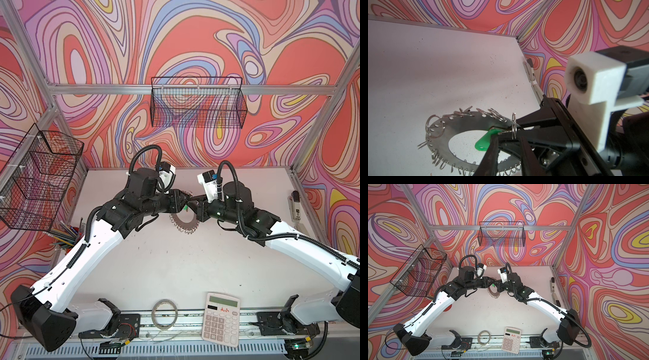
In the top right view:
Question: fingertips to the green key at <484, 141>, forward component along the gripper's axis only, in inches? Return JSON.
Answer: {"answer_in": 0.6}

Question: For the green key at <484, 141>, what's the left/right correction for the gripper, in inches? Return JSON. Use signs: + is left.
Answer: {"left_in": 1.2}

